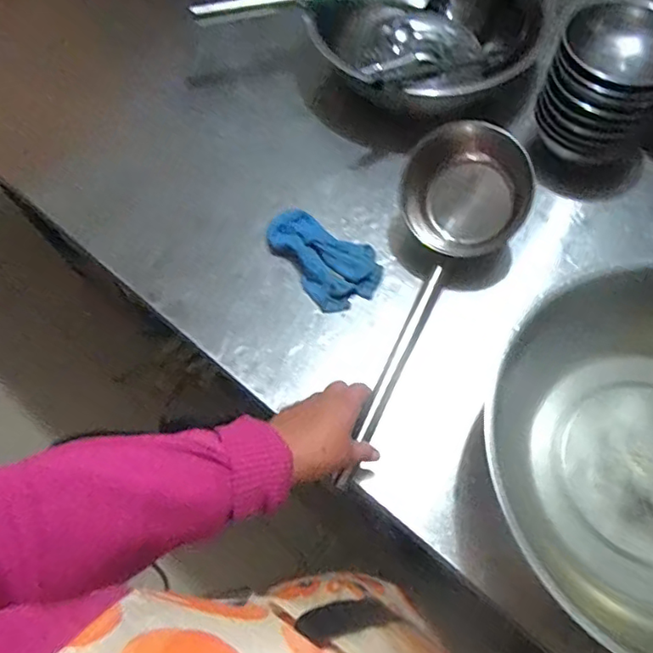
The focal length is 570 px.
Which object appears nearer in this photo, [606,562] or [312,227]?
[606,562]

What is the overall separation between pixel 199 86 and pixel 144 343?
61.1 centimetres

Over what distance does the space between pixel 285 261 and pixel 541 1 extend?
0.523m

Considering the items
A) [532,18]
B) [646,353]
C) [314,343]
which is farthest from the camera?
[532,18]

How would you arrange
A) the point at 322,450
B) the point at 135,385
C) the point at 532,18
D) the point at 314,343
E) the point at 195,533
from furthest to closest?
the point at 135,385, the point at 532,18, the point at 314,343, the point at 322,450, the point at 195,533

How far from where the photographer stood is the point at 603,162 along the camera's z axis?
2.438ft

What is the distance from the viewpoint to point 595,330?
0.582 meters

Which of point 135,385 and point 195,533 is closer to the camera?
point 195,533

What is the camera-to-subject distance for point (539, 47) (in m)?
0.713

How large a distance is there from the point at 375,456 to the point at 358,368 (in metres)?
0.124

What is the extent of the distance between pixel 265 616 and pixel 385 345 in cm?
42.1

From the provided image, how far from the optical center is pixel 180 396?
1.272 m

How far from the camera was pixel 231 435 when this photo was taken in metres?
0.479

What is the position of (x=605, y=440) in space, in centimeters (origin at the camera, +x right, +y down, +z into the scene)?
(29.6, 12.0, 59.5)

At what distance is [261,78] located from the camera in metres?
0.854

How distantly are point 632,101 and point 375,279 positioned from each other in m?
0.399

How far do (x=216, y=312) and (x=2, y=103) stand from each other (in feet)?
3.307

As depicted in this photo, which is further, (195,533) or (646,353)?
(646,353)

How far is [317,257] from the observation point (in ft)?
2.337

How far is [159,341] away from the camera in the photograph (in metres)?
1.280

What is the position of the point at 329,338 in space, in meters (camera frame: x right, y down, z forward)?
(0.003, 0.014, 0.697)

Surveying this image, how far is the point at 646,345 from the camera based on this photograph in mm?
587

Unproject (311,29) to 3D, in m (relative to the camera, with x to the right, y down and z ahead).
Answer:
(-0.022, -0.421, 0.783)
